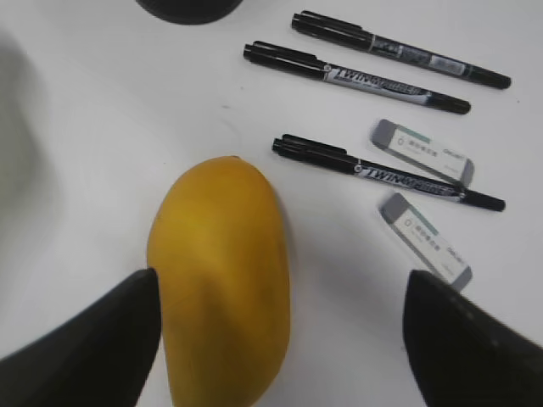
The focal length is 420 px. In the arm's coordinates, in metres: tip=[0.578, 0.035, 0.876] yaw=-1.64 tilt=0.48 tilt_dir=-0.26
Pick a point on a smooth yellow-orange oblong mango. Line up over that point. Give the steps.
Smooth yellow-orange oblong mango: at (217, 248)
Where the gripper would land: (264, 277)
Offset right in the image ≈ -0.020 m
Offset up in the image ≈ 0.012 m
Image right, in the arm's axes = (cos(yaw), sin(yaw)) = (cos(-1.64), sin(-1.64)) = (-0.069, -0.998)
Image up, in the arm's axes = (-sin(yaw), cos(yaw)) = (0.998, -0.069)
Move = offset right × image right + offset up × image up = -0.020 × (-0.069, -0.998) + 0.012 × (0.998, -0.069) = (0.013, 0.019) m
Goal = tip + move = (0.578, 0.035) + (0.013, 0.019) = (0.591, 0.054) m
Distance to move = √(0.013² + 0.019²) = 0.023 m
Lined up before the move (within 0.02 m)? 0.023 ≥ 0.02, so no
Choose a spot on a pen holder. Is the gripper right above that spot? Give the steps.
Pen holder: at (180, 12)
Where the gripper would land: (264, 277)
Offset right in the image ≈ -0.044 m
Offset up in the image ≈ 0.139 m
Image right, in the arm's axes = (cos(yaw), sin(yaw)) = (cos(-1.64), sin(-1.64)) = (-0.069, -0.998)
Image up, in the arm's axes = (-sin(yaw), cos(yaw)) = (0.998, -0.069)
Move = offset right × image right + offset up × image up = -0.044 × (-0.069, -0.998) + 0.139 × (0.998, -0.069) = (0.142, 0.034) m
Goal = tip + move = (0.578, 0.035) + (0.142, 0.034) = (0.720, 0.069) m
Distance to move = √(0.142² + 0.034²) = 0.146 m
Lined up (within 0.02 m)? 0.146 ≥ 0.02, so no
